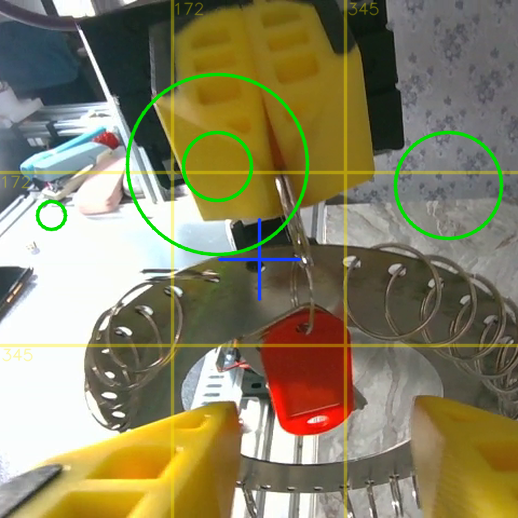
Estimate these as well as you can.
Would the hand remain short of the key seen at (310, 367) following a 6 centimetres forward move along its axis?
No.
